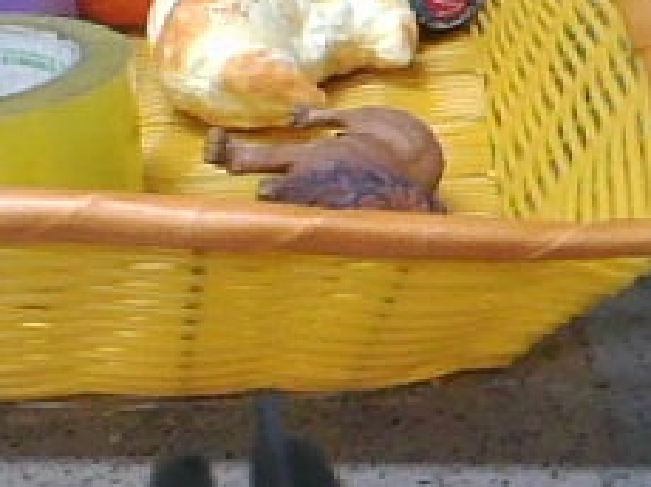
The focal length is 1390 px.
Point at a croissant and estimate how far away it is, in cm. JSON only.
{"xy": [247, 29], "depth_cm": 45.2}
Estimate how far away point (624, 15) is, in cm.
36.8
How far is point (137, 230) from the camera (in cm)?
26.7
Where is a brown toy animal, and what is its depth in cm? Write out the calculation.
Location: (386, 162)
Edge pixels: (205, 148), (442, 162)
Span in pixels = √((442 - 205)² + (162 - 148)²) = 237 px
Real span ≈ 6.6 cm
Distance from the camera = focal length × real span / span in pixels = 1390 × 6.6 / 237 = 38.7 cm
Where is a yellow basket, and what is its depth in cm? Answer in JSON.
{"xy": [86, 307], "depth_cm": 28.9}
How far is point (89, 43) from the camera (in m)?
0.391
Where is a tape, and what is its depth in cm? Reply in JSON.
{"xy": [60, 100], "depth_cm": 34.3}
